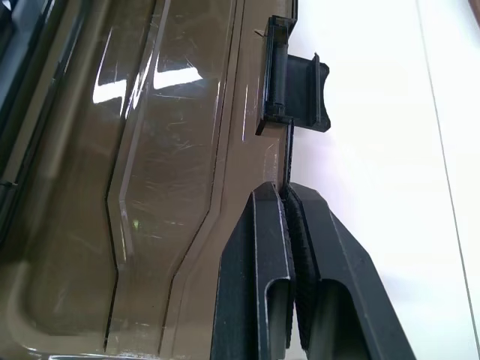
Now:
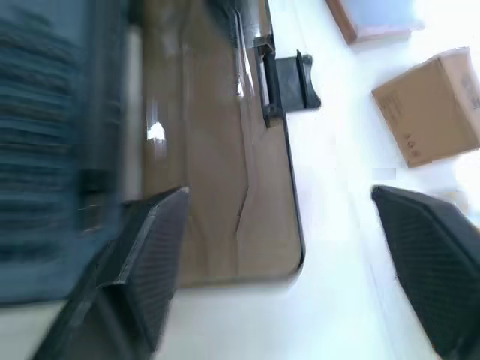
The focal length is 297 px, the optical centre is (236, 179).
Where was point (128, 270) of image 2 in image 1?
on the gripper
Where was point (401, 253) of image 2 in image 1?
on the gripper
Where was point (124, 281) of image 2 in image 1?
on the gripper
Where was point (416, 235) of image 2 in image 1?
on the gripper
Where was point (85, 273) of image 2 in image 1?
on the gripper
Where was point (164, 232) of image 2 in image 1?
on the gripper
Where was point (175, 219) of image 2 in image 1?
on the gripper
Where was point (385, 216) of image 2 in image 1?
on the gripper
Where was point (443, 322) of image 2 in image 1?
on the gripper
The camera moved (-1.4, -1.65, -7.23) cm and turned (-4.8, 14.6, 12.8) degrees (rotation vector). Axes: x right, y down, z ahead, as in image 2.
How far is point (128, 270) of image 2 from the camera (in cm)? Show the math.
In image 1: it moves with the camera, so can't triangulate
Depth ≈ 5.9 cm
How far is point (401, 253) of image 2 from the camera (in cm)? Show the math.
In image 1: it moves with the camera, so can't triangulate
Depth ≈ 8.5 cm
